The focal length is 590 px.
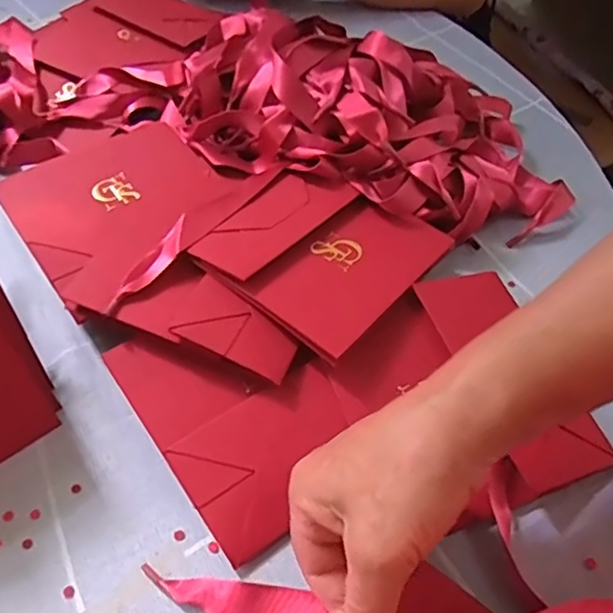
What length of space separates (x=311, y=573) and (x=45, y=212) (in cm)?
30.4

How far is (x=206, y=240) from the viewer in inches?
14.36

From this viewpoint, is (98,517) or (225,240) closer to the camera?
(98,517)

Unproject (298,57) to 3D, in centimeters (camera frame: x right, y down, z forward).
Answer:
(-0.6, -19.7, 46.5)

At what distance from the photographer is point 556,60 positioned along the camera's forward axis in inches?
51.13

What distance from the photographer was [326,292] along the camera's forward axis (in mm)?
350

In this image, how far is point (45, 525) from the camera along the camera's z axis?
30.6 cm

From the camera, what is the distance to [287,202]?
1.305 ft

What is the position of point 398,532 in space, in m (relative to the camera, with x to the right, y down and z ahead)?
(0.034, 0.084, 0.218)

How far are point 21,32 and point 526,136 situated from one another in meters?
0.51

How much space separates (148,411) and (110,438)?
0.120 feet

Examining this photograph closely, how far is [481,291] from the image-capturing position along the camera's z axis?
0.38 m

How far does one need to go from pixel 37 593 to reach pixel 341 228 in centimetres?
27.1

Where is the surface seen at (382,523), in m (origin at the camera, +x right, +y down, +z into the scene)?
(0.028, 0.081, 0.220)

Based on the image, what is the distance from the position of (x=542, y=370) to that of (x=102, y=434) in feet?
0.80

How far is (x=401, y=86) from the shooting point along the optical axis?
1.497 feet

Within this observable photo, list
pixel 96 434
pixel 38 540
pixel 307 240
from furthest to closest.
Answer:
pixel 307 240 > pixel 96 434 > pixel 38 540

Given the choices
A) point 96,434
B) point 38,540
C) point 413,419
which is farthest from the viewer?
point 96,434

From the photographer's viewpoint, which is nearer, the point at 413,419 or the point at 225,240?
the point at 413,419

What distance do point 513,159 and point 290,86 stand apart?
203mm

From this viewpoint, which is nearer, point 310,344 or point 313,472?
point 313,472

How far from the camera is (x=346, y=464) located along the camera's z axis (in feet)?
0.78

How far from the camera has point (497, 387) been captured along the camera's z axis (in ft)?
0.75
